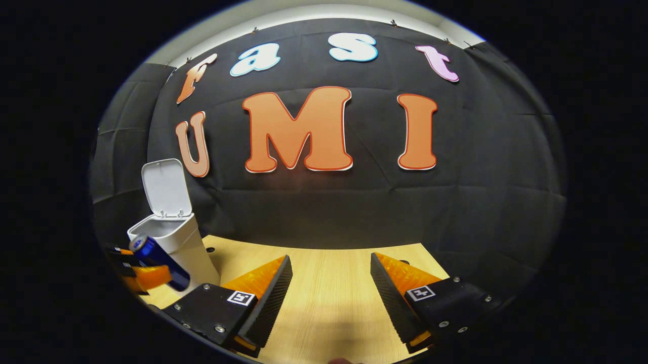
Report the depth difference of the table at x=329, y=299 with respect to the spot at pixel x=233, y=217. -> -23.9 cm
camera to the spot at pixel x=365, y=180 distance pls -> 50.9 cm
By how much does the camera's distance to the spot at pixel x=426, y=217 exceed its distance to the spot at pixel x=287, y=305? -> 21.0 cm
